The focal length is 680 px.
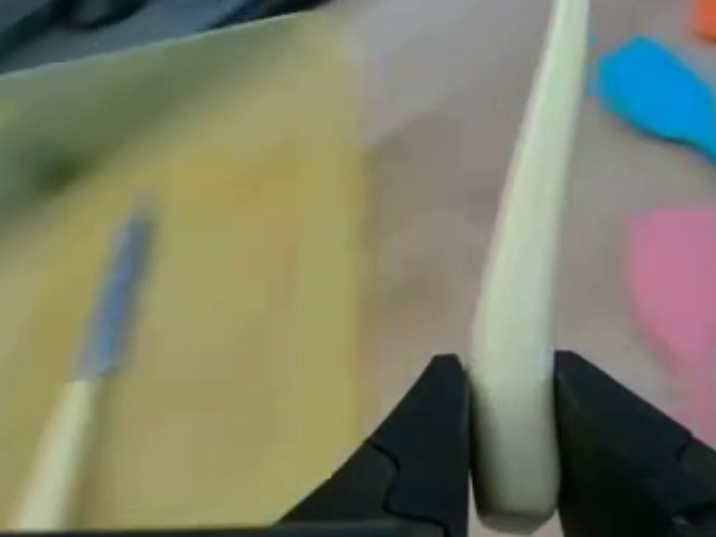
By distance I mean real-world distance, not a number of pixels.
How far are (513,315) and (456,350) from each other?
16.5cm

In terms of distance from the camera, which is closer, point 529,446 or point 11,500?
point 529,446

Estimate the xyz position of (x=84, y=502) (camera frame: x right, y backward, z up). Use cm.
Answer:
(-10.6, -27.9, -9.2)

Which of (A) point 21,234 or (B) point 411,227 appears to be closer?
(B) point 411,227

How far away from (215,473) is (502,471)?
7.86 inches

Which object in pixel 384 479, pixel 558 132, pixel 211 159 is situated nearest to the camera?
pixel 384 479

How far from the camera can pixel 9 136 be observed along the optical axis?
0.350 m

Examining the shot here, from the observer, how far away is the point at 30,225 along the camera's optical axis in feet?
1.192

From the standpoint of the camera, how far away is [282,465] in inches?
10.27

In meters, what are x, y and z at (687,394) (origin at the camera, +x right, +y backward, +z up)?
(0.115, -0.224, -0.044)

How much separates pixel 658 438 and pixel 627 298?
0.623 feet

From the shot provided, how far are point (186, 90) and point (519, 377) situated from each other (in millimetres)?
277

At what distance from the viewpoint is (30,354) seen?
0.325 meters

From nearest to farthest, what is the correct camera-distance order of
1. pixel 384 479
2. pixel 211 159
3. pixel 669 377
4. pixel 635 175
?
pixel 384 479 < pixel 669 377 < pixel 635 175 < pixel 211 159

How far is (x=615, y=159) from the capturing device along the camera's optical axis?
0.928ft

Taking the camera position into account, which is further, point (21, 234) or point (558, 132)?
point (21, 234)

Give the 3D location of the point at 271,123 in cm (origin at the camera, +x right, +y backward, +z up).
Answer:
(-4.2, -34.5, 7.3)

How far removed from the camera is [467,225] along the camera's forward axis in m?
0.290

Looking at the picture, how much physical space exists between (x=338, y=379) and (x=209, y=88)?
15.5 centimetres

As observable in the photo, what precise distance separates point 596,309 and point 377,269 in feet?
0.308

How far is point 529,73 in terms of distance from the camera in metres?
0.324

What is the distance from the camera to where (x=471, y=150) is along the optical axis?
31.0 cm

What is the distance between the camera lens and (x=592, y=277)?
0.845 feet
